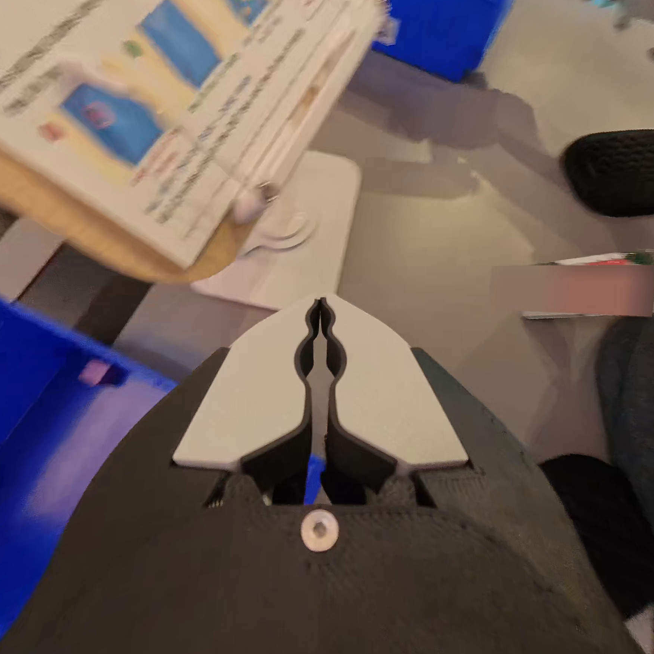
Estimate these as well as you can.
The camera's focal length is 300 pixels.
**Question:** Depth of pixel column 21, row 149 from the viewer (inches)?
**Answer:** Pixel column 21, row 149 sits about 4.5 inches away.

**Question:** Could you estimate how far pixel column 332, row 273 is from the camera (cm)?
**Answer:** That's 35.2 centimeters.

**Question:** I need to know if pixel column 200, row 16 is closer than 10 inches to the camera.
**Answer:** yes

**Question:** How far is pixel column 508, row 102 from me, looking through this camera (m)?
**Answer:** Somewhere near 0.452 meters.

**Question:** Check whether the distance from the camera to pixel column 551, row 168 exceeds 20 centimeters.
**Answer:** yes

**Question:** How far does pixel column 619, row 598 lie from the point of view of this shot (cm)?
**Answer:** Roughly 27.0 centimeters from the viewpoint.

